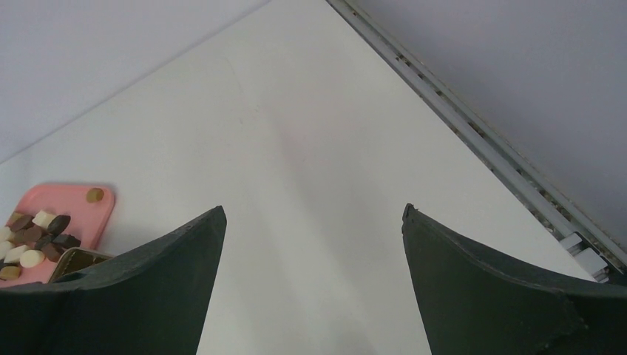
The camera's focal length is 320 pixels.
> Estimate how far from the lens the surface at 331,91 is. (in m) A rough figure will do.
0.50 meters.
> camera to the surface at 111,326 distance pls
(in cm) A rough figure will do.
7 centimeters.
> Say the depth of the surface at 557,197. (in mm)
380 millimeters.
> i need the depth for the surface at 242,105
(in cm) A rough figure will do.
54 centimeters.
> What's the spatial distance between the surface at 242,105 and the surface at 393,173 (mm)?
284 millimeters.
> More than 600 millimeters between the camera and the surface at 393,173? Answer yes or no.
No.
